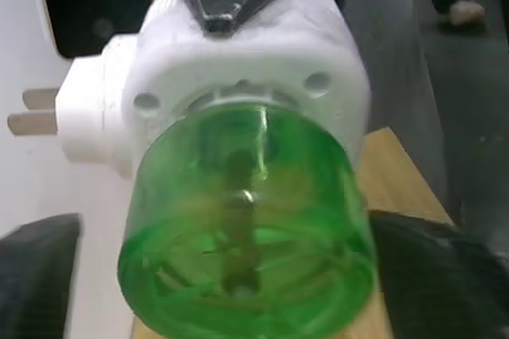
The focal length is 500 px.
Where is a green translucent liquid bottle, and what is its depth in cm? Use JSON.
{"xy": [271, 267], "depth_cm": 8.5}
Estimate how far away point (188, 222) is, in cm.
8.0
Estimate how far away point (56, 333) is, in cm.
8.2
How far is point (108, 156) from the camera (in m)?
0.12
